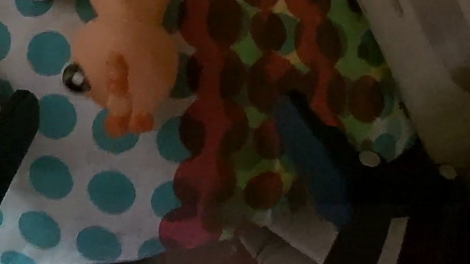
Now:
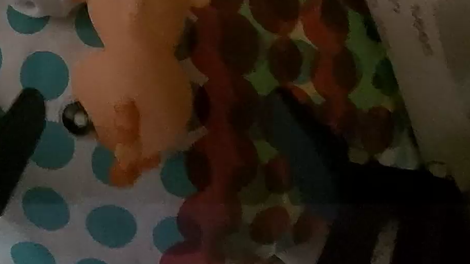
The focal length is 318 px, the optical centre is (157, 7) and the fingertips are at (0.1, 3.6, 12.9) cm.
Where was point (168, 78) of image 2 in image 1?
[156, 43]
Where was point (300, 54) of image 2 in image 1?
[283, 26]
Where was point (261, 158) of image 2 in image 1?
[252, 123]
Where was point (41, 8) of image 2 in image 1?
out of view
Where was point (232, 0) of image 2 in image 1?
out of view
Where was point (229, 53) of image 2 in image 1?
[215, 26]
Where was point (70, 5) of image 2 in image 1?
out of view
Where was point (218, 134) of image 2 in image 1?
[208, 99]
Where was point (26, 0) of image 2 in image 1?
out of view
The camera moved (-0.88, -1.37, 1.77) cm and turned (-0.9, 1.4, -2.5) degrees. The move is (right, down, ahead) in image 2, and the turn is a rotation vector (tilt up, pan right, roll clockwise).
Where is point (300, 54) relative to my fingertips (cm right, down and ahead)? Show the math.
Match in image 1: (283, 26)
Lens distortion: too large to triangulate
Depth by eye ≈ 15.4 cm
Right of the camera ≈ 7.6 cm
Down from the camera ≈ 2.5 cm
From the fingertips = (right, down, depth) - fingertips = (7.6, 2.5, 15.4) - (0.1, 3.6, 12.9) = (7.5, -1.1, 2.5) cm
Would closing now pinch that exact spot? no
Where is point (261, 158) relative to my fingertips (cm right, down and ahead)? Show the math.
Match in image 1: (252, 123)
Lens distortion: too large to triangulate
Depth by eye ≈ 13.8 cm
Right of the camera ≈ 5.2 cm
Down from the camera ≈ 7.5 cm
From the fingertips = (right, down, depth) - fingertips = (5.2, 7.5, 13.8) - (0.1, 3.6, 12.9) = (5.1, 3.9, 0.9) cm
Would closing now pinch that exact spot? no
